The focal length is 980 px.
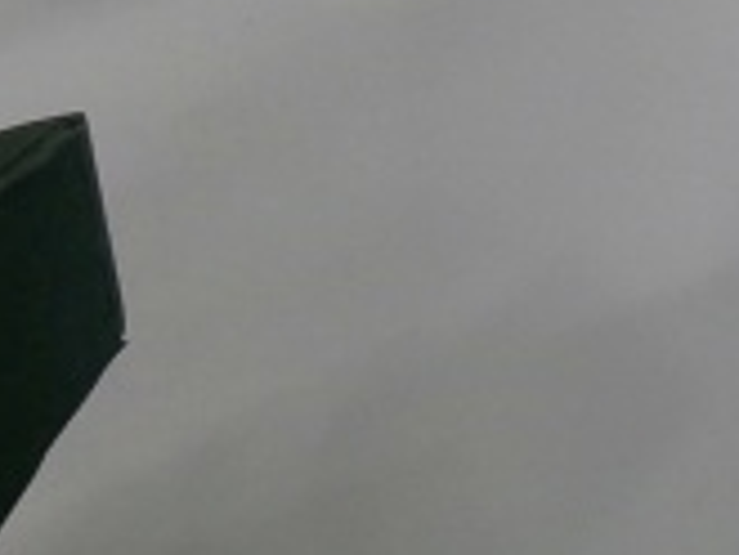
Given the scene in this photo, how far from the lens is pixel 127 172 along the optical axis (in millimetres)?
151

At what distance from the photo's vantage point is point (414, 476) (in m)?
0.129

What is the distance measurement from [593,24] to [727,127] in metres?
0.028

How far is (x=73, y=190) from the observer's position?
0.089 m

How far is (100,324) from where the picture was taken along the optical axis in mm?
94

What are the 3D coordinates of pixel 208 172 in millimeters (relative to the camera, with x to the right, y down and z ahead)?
(-23, -16, 150)

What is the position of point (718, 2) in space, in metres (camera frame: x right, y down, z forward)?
(0.058, -0.045, 0.151)

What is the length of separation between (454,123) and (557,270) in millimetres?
29

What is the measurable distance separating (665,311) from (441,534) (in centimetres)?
4.3

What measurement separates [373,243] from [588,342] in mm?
34

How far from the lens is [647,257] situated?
0.447ft

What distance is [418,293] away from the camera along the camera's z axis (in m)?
0.138

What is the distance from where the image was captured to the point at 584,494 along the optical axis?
12.6 cm

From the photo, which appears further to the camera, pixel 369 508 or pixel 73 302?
pixel 369 508

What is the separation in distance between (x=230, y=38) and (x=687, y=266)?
0.080 meters

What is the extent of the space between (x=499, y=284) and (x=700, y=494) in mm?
39

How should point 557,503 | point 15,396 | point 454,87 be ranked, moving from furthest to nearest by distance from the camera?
point 454,87 → point 557,503 → point 15,396

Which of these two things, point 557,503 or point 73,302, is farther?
point 557,503

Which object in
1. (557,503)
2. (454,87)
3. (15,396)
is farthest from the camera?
(454,87)

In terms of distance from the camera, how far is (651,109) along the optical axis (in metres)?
0.145

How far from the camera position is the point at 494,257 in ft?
0.457

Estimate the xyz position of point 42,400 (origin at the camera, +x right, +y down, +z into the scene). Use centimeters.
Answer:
(-2.6, 1.0, 8.6)
